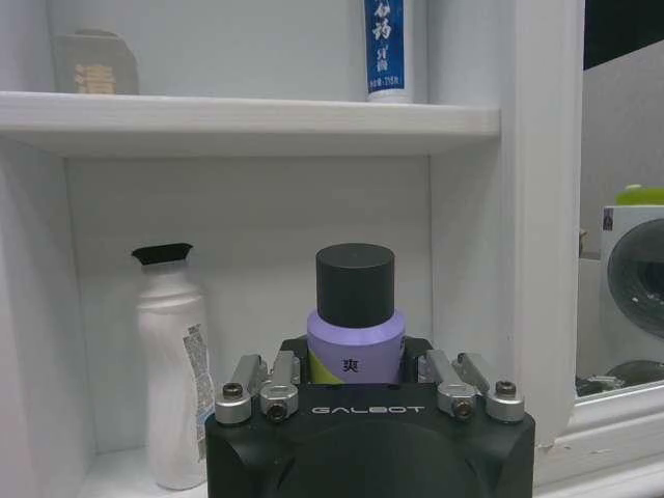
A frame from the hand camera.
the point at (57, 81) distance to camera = 23.4 centimetres
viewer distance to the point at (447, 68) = 28.6 centimetres
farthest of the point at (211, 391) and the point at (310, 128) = The point at (211, 391)
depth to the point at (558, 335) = 23.0 centimetres
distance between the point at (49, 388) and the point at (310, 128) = 18.8 centimetres
